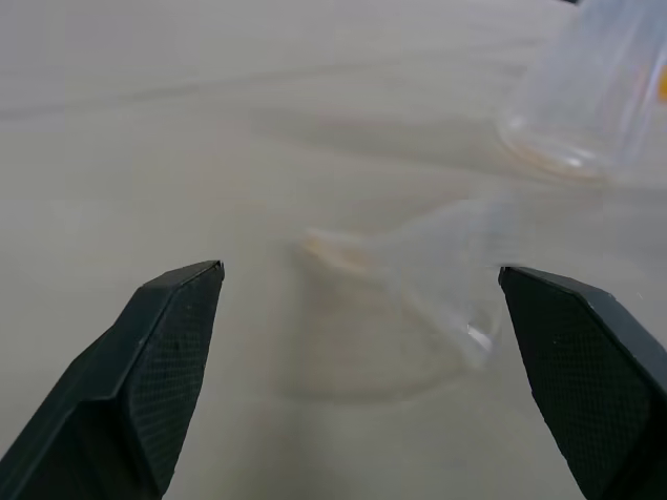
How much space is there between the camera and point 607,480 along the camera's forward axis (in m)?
0.063

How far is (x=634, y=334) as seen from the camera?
0.064m

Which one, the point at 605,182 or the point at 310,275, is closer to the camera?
the point at 310,275

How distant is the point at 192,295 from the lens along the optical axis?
80mm

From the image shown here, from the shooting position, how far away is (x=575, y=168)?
8.70 inches

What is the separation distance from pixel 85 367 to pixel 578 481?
8.1 centimetres

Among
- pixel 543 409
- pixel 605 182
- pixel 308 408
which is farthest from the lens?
pixel 605 182

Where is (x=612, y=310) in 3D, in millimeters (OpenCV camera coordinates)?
(47, 10, 69)

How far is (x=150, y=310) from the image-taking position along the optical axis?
0.068 meters

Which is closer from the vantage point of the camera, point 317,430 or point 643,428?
point 643,428

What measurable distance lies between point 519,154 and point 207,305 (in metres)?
0.201

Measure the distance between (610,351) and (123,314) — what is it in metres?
0.078

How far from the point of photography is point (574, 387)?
0.235ft

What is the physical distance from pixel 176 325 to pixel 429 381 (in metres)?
0.084

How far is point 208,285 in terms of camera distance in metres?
0.092

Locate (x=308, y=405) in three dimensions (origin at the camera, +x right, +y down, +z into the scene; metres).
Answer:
(-0.007, 0.044, 0.117)

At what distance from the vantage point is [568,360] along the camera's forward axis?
7.3 centimetres

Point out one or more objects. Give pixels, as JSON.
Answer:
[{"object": "clear funnel", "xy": [419, 277]}]
